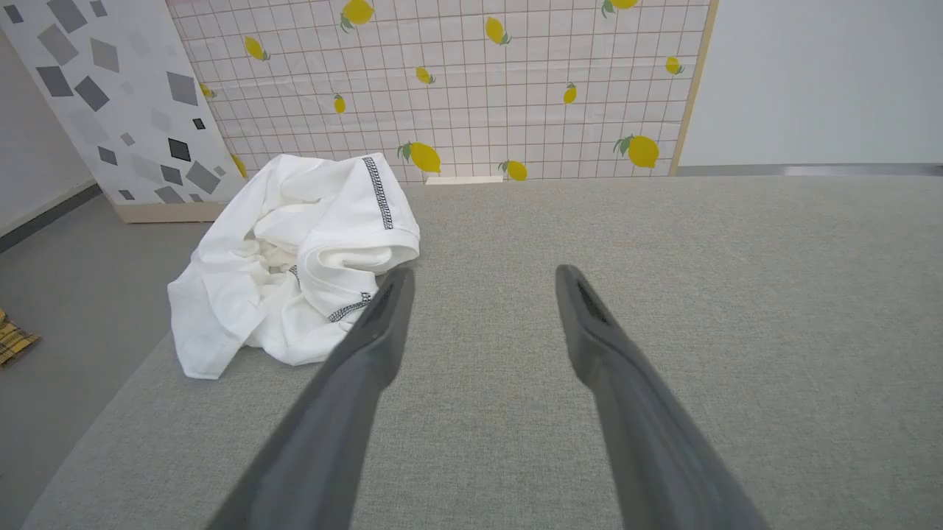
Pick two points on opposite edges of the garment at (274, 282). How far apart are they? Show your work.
Real span ≈ 22.6 cm
Edges: (190, 376), (385, 161)
Span in pixels = √((385 - 190)² + (376 - 161)²) = 290 px
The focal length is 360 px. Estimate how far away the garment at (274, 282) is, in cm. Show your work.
Depth = focal length · real span / span in pixels = 360 · 22.6 / 290 = 28.1 cm
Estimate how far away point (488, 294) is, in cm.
31.2
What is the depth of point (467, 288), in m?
0.320
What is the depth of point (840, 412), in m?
0.209
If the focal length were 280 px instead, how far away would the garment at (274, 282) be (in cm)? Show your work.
Depth = focal length · real span / span in pixels = 280 · 22.6 / 290 = 21.8 cm
